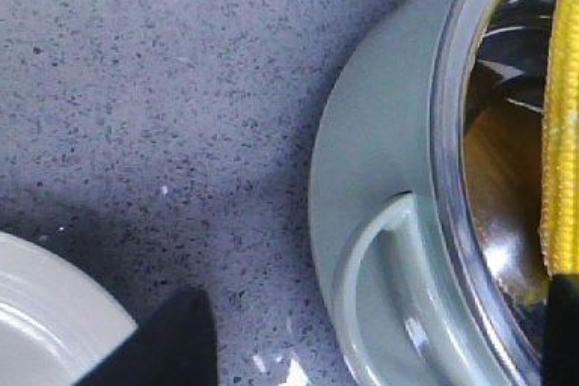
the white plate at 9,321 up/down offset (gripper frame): Down: 9.1 centimeters
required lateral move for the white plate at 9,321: Left
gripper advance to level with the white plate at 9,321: 13.5 centimeters
